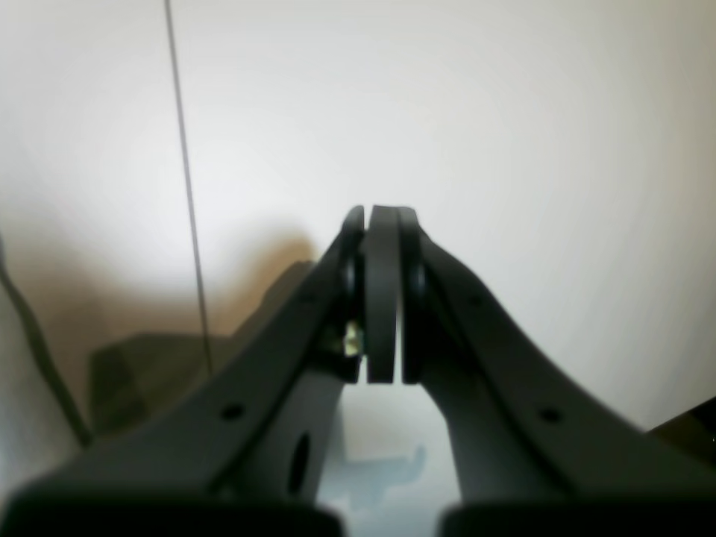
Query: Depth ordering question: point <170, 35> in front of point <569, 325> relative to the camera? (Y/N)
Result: Y
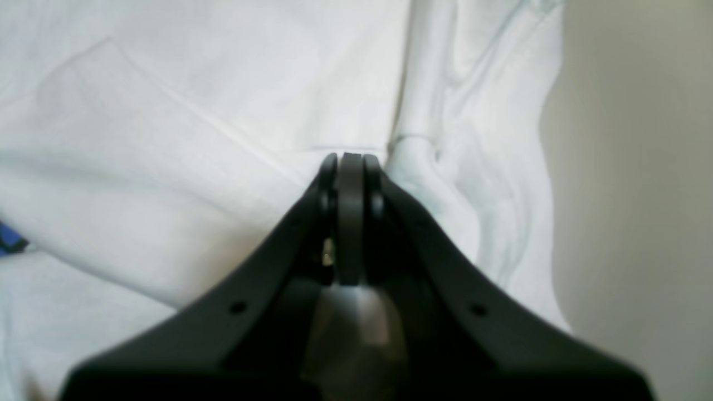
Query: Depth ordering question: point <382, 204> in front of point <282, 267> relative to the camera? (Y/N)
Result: N
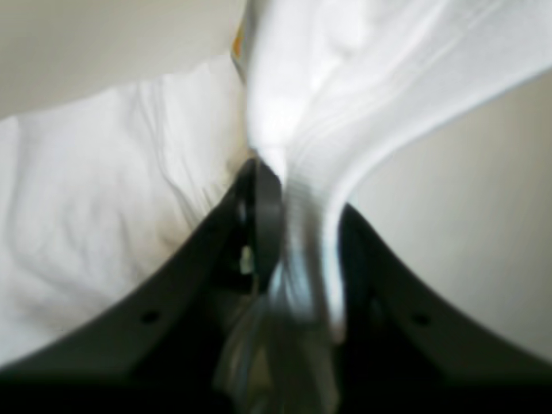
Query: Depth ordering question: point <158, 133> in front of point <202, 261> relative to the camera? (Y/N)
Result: N
